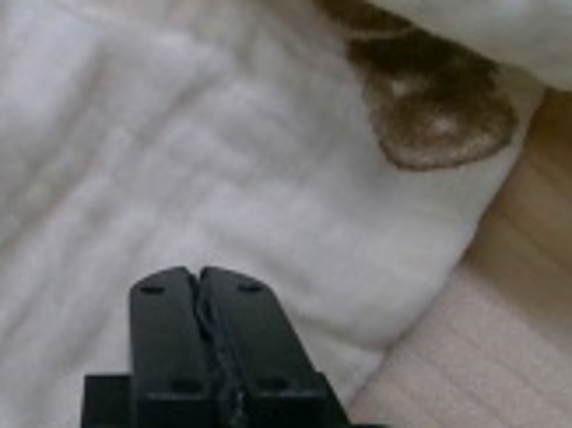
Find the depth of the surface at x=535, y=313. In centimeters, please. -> The surface at x=535, y=313 sits about 12.3 centimeters away.
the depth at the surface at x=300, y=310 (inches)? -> 4.2 inches.
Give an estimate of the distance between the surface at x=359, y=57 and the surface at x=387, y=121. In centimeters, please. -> My estimate is 1.2 centimeters.
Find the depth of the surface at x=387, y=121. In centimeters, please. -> Depth: 12.7 centimeters.
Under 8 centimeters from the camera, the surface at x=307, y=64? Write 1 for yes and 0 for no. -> 0
